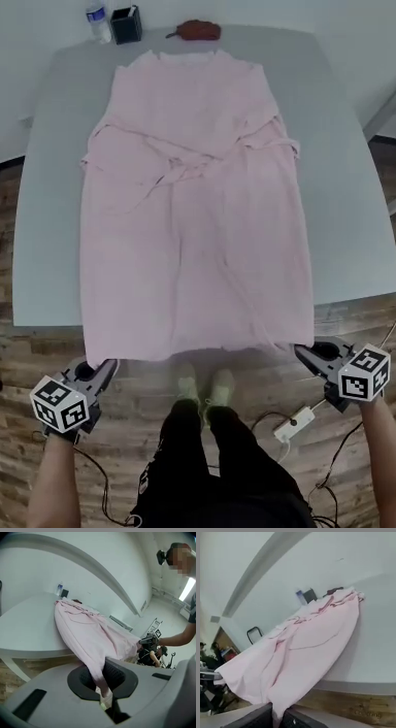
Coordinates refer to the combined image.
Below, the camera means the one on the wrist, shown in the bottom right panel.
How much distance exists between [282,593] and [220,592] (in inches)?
47.46

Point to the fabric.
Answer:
(288, 663)

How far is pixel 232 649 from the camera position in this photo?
115.10 inches

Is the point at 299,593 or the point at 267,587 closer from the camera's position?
the point at 299,593

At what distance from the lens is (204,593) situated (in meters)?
1.737

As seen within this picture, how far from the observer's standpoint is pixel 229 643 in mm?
2894

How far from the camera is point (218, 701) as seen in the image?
0.887m

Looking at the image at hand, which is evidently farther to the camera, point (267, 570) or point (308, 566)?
point (267, 570)

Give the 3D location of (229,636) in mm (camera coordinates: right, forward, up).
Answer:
(-1677, 2167, -95)

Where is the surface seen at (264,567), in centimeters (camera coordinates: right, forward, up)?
(-35.4, 112.2, 75.6)

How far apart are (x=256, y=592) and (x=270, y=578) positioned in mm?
323

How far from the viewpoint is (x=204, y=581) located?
1507mm

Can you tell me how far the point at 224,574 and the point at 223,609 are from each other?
784mm

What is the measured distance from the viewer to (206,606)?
1721mm

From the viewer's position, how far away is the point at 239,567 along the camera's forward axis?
3.516ft

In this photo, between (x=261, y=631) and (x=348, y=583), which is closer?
(x=348, y=583)

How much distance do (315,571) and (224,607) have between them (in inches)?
67.18

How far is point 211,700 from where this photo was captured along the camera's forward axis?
778 mm
